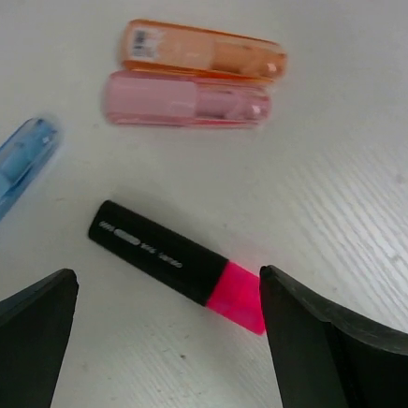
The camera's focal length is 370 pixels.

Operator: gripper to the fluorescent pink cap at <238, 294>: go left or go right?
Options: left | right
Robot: right
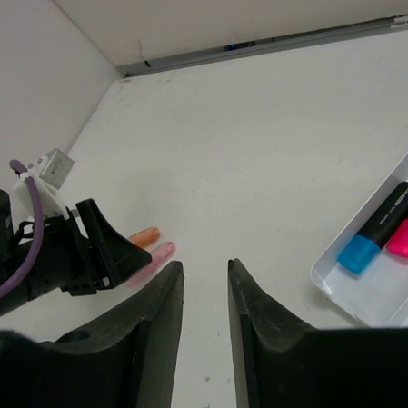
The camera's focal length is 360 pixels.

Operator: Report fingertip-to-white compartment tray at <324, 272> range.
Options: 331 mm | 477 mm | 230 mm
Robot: 230 mm
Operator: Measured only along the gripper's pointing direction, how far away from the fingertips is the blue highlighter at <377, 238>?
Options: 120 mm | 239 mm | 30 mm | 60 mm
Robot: 120 mm
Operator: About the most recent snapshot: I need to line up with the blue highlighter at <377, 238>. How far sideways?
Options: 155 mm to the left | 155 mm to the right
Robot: 155 mm to the right
